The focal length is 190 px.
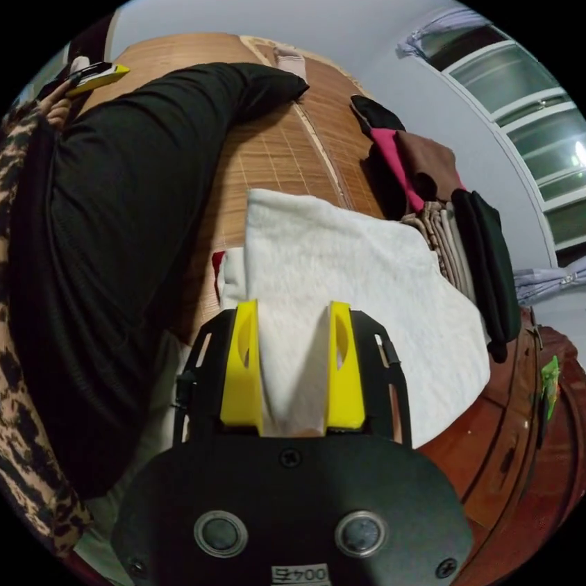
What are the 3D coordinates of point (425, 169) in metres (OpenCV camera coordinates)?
(0.352, -0.342, 0.394)

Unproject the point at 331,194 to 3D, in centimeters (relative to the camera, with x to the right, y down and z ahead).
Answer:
(9.4, -24.4, 44.5)

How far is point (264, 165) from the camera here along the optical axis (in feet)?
1.218

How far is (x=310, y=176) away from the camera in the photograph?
0.425 meters

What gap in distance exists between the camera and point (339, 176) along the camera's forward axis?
0.477 meters

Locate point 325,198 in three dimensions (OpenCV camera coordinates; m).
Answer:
(0.078, -0.227, 0.433)

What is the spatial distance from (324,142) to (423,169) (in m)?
0.287

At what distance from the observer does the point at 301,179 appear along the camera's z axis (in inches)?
16.19

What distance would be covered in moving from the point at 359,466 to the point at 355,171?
2.167ft

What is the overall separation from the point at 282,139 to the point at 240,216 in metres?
0.268

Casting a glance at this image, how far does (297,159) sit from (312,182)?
0.074m

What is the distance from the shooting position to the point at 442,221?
0.383m

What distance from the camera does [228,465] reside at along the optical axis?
1.52 inches

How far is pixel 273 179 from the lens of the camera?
1.234 ft

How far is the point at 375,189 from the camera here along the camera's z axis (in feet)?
1.800

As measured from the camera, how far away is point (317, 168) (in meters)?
0.443
